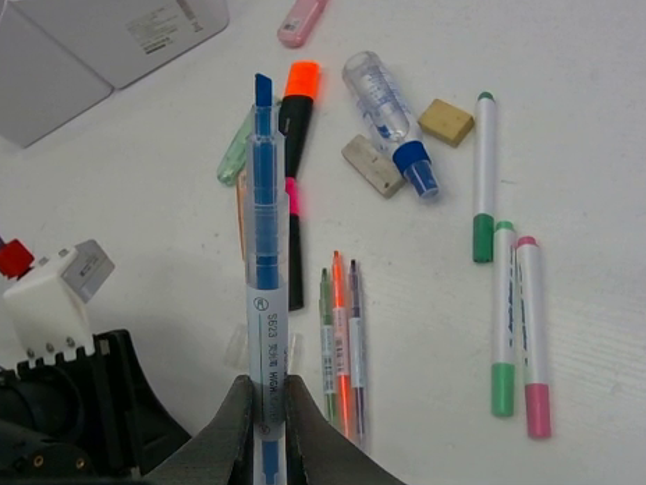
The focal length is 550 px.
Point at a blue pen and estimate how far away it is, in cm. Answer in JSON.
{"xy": [265, 286], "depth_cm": 12.5}
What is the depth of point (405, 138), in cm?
37.9
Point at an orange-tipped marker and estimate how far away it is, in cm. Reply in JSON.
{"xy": [301, 98], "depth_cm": 44.2}
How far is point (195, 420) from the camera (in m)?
0.43
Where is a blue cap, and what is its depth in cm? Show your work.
Location: (416, 169)
Opposite edges: (403, 143), (430, 196)
Size in pixels = √((430 - 403)² + (196 - 143)²) = 59 px
Actual size ≈ 4.2 cm
Distance from the camera = focal length × actual size / size in pixels = 550 × 4.2 / 59 = 39.2 cm
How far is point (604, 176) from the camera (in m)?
0.34
